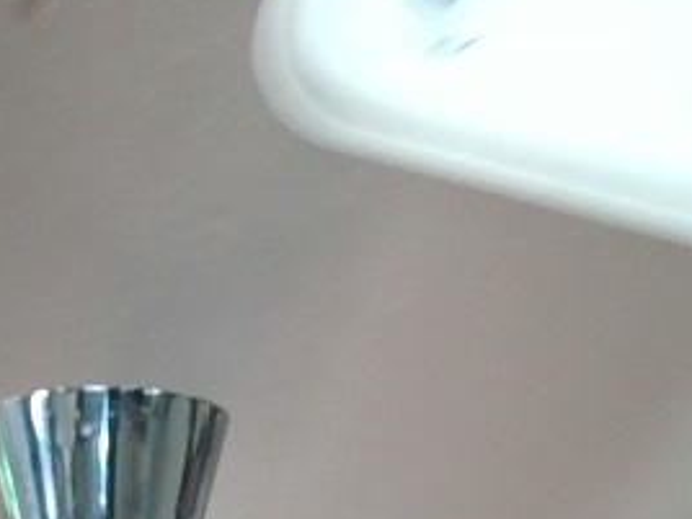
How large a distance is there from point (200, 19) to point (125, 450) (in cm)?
19.5

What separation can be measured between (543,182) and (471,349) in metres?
0.075

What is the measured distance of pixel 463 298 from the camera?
1.226 feet

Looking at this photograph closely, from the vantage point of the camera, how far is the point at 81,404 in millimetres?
145

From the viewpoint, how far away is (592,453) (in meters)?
0.418

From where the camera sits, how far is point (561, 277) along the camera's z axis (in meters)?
0.368

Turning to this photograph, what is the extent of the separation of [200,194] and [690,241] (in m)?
0.163

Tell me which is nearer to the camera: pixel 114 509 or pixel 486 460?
pixel 114 509

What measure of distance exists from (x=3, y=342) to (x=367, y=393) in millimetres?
148

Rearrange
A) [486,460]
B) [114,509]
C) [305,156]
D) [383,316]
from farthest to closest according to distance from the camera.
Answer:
[486,460]
[383,316]
[305,156]
[114,509]

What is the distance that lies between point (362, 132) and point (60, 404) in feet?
0.669

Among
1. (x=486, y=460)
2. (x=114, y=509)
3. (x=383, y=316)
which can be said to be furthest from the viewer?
(x=486, y=460)

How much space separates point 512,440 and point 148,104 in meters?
0.200

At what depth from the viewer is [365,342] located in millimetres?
387

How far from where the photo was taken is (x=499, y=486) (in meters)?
0.433

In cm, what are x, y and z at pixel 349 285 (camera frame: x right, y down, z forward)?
(0.1, 1.0, 37.0)

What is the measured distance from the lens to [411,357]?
15.37 inches

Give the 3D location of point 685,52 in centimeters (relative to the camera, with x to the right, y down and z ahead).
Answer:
(9.5, -5.8, 31.8)

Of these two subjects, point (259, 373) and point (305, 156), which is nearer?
point (305, 156)

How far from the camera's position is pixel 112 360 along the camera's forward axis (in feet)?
1.294

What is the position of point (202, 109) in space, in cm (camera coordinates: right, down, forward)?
(-4.7, -4.8, 33.0)

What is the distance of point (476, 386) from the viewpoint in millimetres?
399

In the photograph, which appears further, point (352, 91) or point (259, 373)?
point (259, 373)
